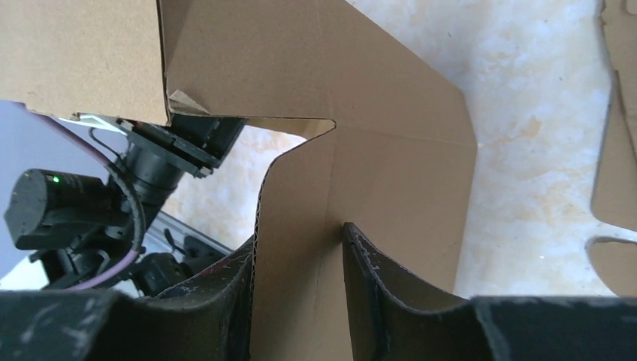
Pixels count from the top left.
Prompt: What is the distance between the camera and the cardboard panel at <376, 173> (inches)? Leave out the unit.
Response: 6.2

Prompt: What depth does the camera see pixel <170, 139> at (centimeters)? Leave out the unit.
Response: 31.2

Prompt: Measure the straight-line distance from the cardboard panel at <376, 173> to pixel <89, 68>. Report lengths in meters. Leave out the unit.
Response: 0.122

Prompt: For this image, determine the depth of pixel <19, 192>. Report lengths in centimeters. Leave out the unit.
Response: 27.4

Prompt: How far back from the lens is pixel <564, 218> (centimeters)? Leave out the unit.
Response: 29.5

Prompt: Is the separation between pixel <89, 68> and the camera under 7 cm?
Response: no

